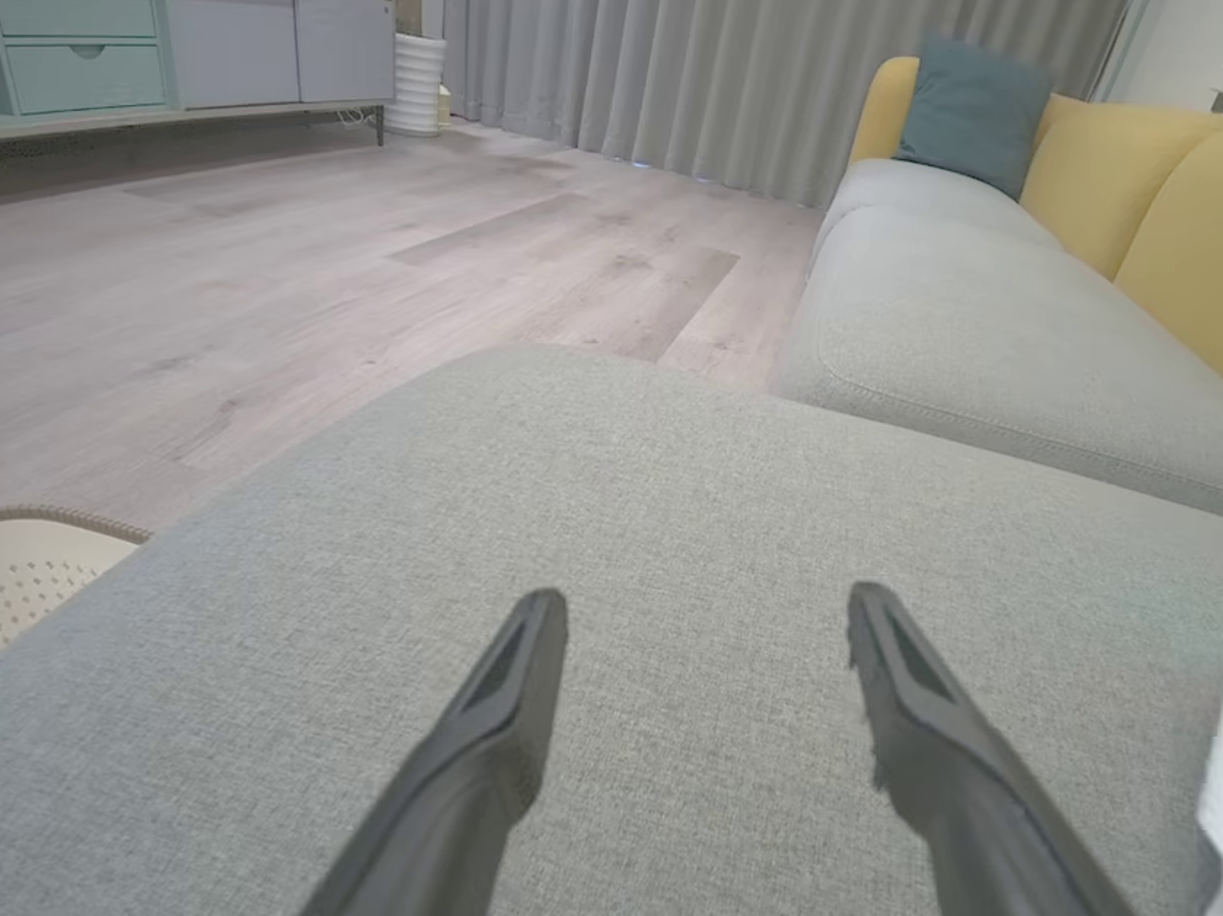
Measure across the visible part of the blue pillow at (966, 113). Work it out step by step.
Actual size ≈ 43.8 cm
Endpoints: (913, 98), (1035, 133)
Size in pixels = √((1035 − 913)² + (133 − 98)²) = 127 px
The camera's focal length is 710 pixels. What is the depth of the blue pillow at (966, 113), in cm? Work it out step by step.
Depth = focal length × actual size ÷ size in pixels = 710 × 43.8 ÷ 127 = 244.9 cm
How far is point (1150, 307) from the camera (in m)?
1.281
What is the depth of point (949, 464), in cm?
45.7
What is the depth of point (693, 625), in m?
0.281
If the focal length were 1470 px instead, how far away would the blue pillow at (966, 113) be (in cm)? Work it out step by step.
Depth = focal length × actual size ÷ size in pixels = 1470 × 43.8 ÷ 127 = 507.0 cm
